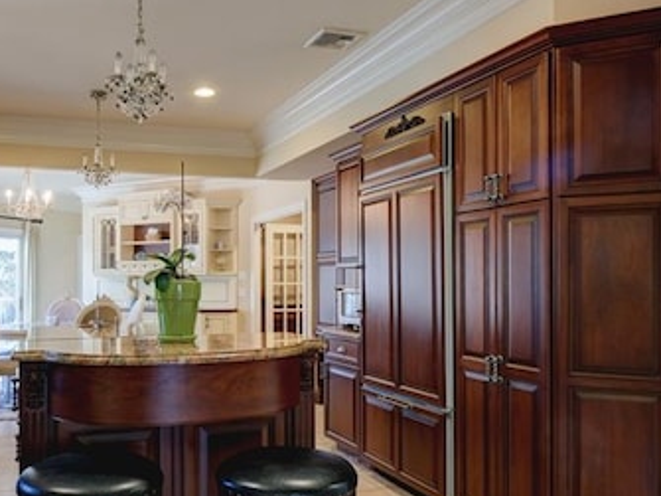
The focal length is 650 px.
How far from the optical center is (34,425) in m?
1.92

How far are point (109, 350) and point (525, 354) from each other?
1878 millimetres

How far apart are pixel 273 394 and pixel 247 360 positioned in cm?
17

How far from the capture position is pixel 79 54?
3953 mm

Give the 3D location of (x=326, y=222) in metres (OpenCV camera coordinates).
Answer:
(-0.05, -0.19, 5.04)

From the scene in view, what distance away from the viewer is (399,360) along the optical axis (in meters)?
3.85

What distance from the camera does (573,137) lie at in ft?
9.60

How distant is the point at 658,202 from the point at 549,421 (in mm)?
970

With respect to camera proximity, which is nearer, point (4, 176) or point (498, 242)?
point (498, 242)

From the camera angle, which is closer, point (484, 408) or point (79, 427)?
point (79, 427)

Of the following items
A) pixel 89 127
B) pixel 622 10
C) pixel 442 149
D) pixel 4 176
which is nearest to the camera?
pixel 622 10

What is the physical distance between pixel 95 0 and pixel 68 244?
6.19 metres

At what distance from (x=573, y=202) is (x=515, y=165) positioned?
1.09 ft

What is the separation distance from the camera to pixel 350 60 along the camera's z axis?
4355mm

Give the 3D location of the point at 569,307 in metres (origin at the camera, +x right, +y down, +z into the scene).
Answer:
(0.97, 0.26, 2.89)

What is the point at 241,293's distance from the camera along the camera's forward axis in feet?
26.2

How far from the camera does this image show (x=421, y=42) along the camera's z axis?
12.6 feet

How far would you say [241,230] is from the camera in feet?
26.5

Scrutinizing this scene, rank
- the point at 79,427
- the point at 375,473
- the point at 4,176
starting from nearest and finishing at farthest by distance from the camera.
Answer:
the point at 79,427 < the point at 375,473 < the point at 4,176

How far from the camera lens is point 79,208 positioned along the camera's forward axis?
8.93 m

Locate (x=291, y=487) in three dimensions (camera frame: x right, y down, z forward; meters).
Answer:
(-0.11, 0.66, 1.74)

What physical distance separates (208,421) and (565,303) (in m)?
1.66

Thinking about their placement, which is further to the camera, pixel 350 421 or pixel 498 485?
pixel 350 421
